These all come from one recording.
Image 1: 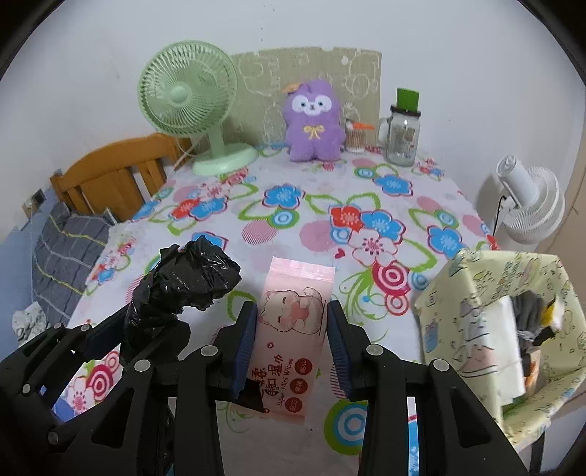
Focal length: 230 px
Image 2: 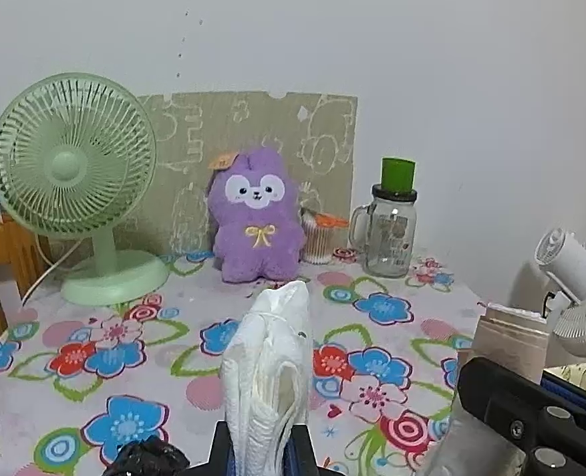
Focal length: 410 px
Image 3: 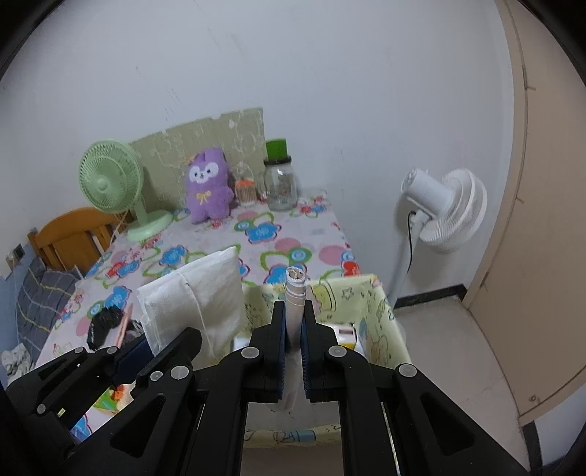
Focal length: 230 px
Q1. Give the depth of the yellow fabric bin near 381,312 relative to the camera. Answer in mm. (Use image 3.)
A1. 199

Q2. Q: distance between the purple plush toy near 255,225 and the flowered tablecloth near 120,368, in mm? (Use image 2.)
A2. 291

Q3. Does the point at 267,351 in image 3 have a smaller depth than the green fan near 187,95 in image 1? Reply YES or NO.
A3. YES

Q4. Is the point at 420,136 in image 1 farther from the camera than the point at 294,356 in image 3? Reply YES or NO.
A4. YES

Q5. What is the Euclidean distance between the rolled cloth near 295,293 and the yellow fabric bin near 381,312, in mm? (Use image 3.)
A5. 135

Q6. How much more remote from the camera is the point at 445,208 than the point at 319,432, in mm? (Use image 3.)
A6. 428

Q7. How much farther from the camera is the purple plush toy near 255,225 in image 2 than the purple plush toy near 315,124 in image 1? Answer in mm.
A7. 169

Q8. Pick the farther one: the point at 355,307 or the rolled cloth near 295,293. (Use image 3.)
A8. point at 355,307

